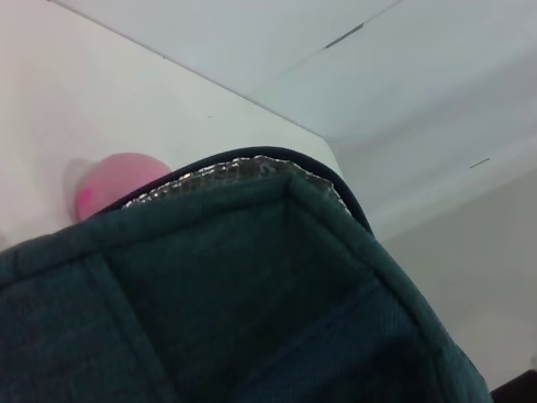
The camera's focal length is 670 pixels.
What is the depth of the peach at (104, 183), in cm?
38.1
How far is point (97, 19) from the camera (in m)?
0.502
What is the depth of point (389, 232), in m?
1.689
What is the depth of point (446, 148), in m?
1.167
